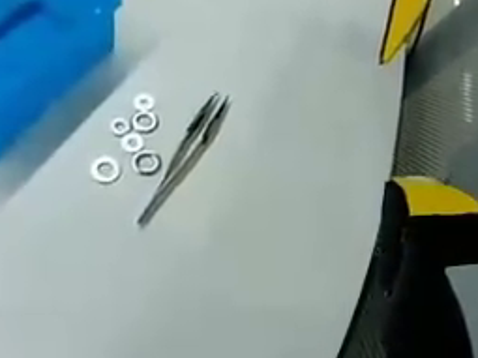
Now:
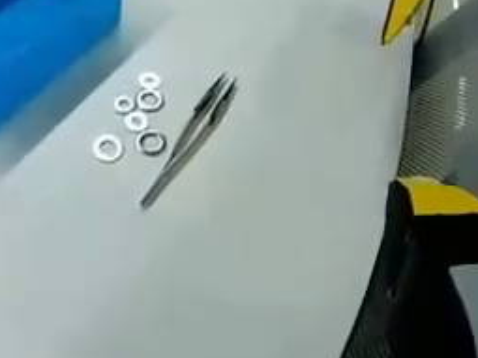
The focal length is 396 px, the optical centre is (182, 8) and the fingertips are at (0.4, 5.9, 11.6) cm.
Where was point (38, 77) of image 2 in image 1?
[37, 104]
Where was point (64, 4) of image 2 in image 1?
[60, 31]
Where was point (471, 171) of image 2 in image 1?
[467, 172]
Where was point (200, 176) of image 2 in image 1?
[196, 194]
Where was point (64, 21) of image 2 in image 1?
[60, 48]
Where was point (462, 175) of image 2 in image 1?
[458, 176]
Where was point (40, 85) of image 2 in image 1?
[39, 111]
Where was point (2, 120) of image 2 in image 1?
[5, 146]
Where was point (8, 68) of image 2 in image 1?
[8, 97]
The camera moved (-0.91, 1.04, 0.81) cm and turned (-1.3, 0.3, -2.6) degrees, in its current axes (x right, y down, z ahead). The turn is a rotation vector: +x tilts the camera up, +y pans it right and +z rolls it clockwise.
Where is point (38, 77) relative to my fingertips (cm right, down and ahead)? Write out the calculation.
Same point in image 1: (37, 104)
Lens distortion: too large to triangulate
Depth: about 25.2 cm
Right of the camera: about -9.7 cm
Down from the camera: about 4.7 cm
Offset = (right, down, depth) - fingertips = (-9.7, 4.7, 25.2) - (0.4, 5.9, 11.6) = (-10.1, -1.2, 13.6) cm
Would the fingertips close on that exact spot? no
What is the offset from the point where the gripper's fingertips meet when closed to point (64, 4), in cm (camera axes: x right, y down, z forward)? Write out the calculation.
Same point in image 1: (60, 31)
Lens distortion: too large to triangulate
Depth: about 33.9 cm
Right of the camera: about -10.4 cm
Down from the camera: about -0.3 cm
Offset = (right, down, depth) - fingertips = (-10.4, -0.3, 33.9) - (0.4, 5.9, 11.6) = (-10.8, -6.2, 22.3) cm
Would the fingertips close on that exact spot? no
